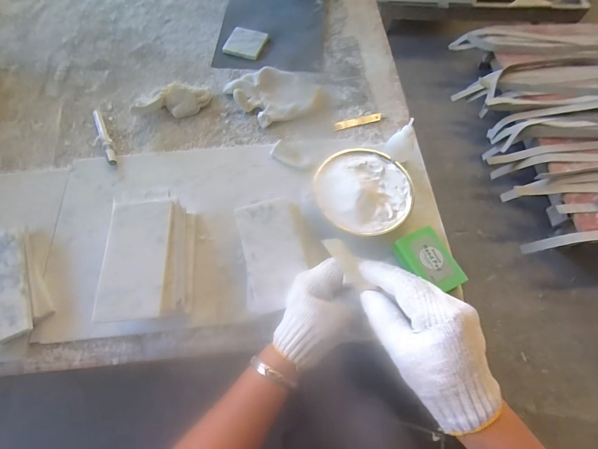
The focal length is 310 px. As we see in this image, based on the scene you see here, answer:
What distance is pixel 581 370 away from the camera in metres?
1.289

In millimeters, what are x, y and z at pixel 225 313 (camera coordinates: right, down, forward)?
(-105, 127, 442)

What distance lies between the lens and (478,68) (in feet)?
5.847

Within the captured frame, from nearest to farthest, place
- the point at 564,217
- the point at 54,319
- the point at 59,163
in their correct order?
the point at 54,319 → the point at 59,163 → the point at 564,217

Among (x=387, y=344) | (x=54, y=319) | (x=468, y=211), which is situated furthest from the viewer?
(x=468, y=211)

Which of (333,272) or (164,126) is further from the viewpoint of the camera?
(164,126)

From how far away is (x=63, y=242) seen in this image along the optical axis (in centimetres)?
47.4

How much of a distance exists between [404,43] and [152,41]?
5.244 feet

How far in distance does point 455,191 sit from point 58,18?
1.580m

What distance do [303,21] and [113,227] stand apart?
0.589 meters

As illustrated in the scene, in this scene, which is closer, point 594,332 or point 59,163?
point 59,163

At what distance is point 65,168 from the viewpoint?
0.536 m

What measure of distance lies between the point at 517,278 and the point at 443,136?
0.766 meters

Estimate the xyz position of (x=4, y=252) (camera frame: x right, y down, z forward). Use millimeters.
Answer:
(-409, 39, 434)

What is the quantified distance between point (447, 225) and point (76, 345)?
151.8 cm

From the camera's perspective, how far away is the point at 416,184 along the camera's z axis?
0.543 m

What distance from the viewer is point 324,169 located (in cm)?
47.8

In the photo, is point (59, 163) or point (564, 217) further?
point (564, 217)

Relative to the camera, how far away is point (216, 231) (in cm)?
48.4

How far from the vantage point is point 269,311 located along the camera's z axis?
1.252 feet

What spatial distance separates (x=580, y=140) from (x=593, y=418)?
1.144 metres

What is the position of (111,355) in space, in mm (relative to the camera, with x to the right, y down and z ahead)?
(-258, 180, 428)

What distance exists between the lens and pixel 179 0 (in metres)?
0.725
